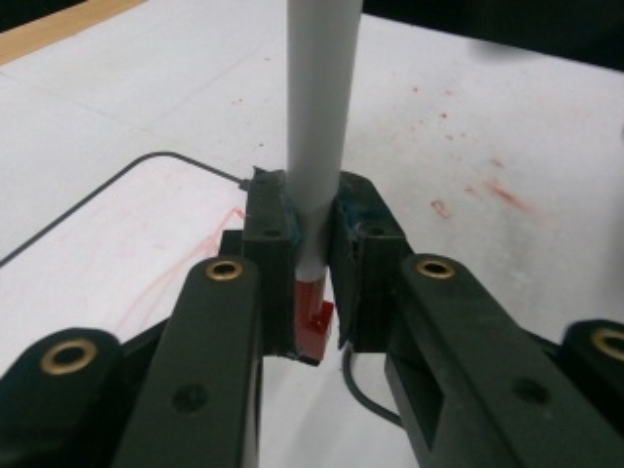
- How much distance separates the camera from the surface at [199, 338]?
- 2.4 inches.
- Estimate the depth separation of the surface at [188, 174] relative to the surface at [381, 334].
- 6.0 inches.
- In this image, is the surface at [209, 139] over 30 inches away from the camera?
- Nope.
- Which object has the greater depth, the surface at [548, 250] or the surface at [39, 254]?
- The surface at [548, 250].
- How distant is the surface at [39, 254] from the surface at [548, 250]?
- 10.2 inches.
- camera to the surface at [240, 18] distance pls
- 16.2 inches.
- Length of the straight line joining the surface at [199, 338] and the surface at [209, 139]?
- 9.2 inches.
